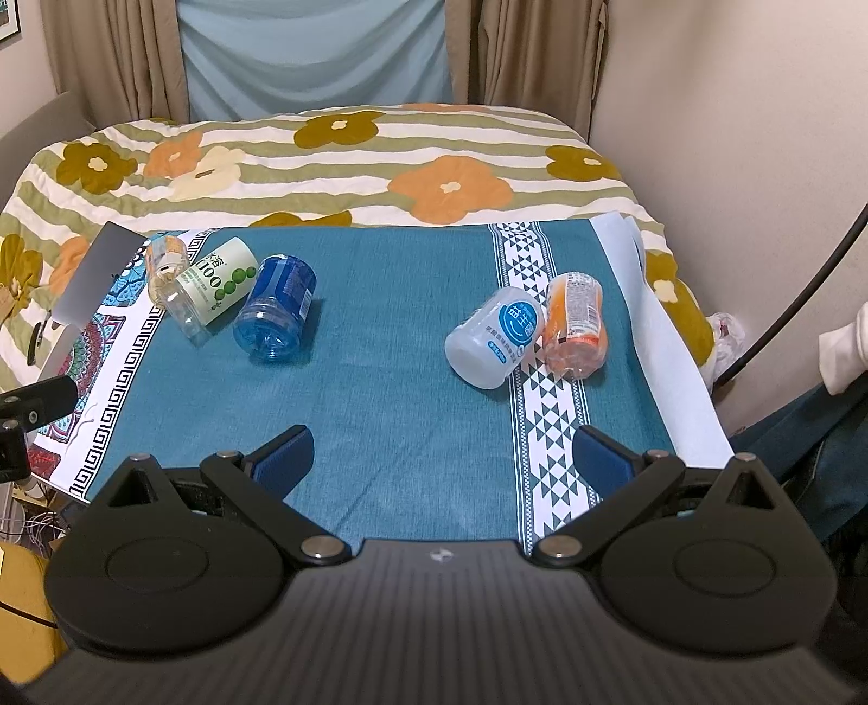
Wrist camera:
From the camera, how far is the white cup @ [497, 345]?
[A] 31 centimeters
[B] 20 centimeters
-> A
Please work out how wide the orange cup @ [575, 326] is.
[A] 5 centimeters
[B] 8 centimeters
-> A
